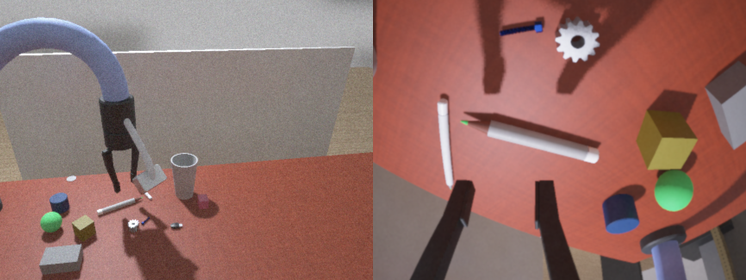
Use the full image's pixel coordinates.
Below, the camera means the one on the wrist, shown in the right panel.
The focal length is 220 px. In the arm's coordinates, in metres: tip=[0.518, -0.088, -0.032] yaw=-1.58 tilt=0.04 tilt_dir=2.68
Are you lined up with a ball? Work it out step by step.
Ball: at (673, 190)
Spot straight below the gripper: (511, 136)
Gap right in the picture ≈ 0.146 m
Gap up in the picture ≈ -0.047 m
Picture right, in the arm's axes = (cos(yaw), sin(yaw)) = (cos(-1.58), sin(-1.58)) = (-0.009, -1.000)
Picture up, in the arm's axes = (-sin(yaw), cos(yaw)) = (1.000, -0.009)
Move = gap right × picture right + gap up × picture up = 0.146 × (-0.009, -1.000) + (-0.047) × (1.000, -0.009) = (-0.048, -0.146) m
Target = tip + move = (0.518, -0.088) + (-0.048, -0.146) = (0.470, -0.234) m
Length of the move = √((-0.048)² + (-0.146)²) = 0.154 m
Lined up (within 0.02 m)? 0.154 ≥ 0.02, so no
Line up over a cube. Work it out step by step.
Cube: at (665, 140)
Spot straight below the gripper: (511, 136)
Gap right in the picture ≈ 0.107 m
Gap up in the picture ≈ 0.017 m
Picture right, in the arm's axes = (cos(yaw), sin(yaw)) = (cos(-1.58), sin(-1.58)) = (-0.009, -1.000)
Picture up, in the arm's axes = (-sin(yaw), cos(yaw)) = (1.000, -0.009)
Move = gap right × picture right + gap up × picture up = 0.107 × (-0.009, -1.000) + 0.017 × (1.000, -0.009) = (0.016, -0.107) m
Target = tip + move = (0.518, -0.088) + (0.016, -0.107) = (0.534, -0.195) m
Length of the move = √(0.016² + (-0.107)²) = 0.108 m
Lined up already (within 0.02 m)? 0.108 ≥ 0.02, so no
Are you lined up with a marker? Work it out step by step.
Marker: at (535, 140)
Spot straight below the gripper: (511, 136)
Gap right in the picture ≈ 0.017 m
Gap up in the picture ≈ -0.004 m
Picture right, in the arm's axes = (cos(yaw), sin(yaw)) = (cos(-1.58), sin(-1.58)) = (-0.009, -1.000)
Picture up, in the arm's axes = (-sin(yaw), cos(yaw)) = (1.000, -0.009)
Move = gap right × picture right + gap up × picture up = 0.017 × (-0.009, -1.000) + (-0.004) × (1.000, -0.009) = (-0.004, -0.017) m
Target = tip + move = (0.518, -0.088) + (-0.004, -0.017) = (0.514, -0.105) m
Length of the move = √((-0.004)² + (-0.017)²) = 0.017 m
Lined up (within 0.02 m)? 0.017 < 0.02, so yes
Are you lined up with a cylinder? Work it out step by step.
Cylinder: at (620, 214)
Spot straight below the gripper: (511, 136)
Gap right in the picture ≈ 0.105 m
Gap up in the picture ≈ -0.094 m
Picture right, in the arm's axes = (cos(yaw), sin(yaw)) = (cos(-1.58), sin(-1.58)) = (-0.009, -1.000)
Picture up, in the arm's axes = (-sin(yaw), cos(yaw)) = (1.000, -0.009)
Move = gap right × picture right + gap up × picture up = 0.105 × (-0.009, -1.000) + (-0.094) × (1.000, -0.009) = (-0.095, -0.104) m
Target = tip + move = (0.518, -0.088) + (-0.095, -0.104) = (0.423, -0.192) m
Length of the move = √((-0.095)² + (-0.104)²) = 0.141 m
Lined up (within 0.02 m)? 0.141 ≥ 0.02, so no
